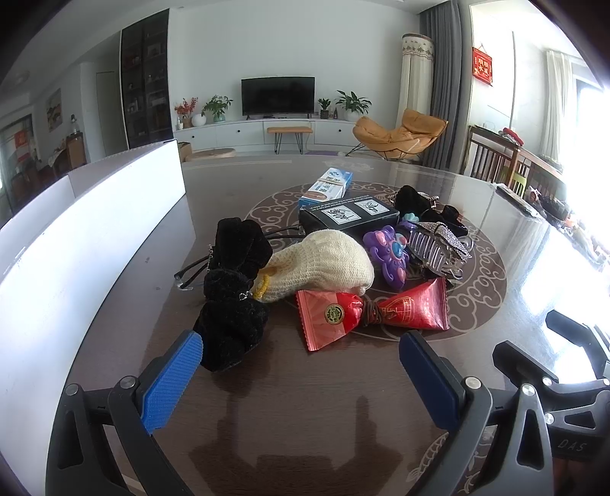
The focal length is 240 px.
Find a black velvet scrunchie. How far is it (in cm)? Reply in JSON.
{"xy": [233, 290], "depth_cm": 14.5}
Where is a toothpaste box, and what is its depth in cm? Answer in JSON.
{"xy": [328, 183], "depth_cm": 32.8}
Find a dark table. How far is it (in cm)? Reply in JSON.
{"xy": [305, 420], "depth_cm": 11.8}
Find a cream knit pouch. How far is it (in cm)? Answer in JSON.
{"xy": [324, 265], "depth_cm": 16.5}
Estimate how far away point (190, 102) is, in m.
2.241
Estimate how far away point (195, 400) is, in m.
0.122
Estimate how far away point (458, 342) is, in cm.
15.4
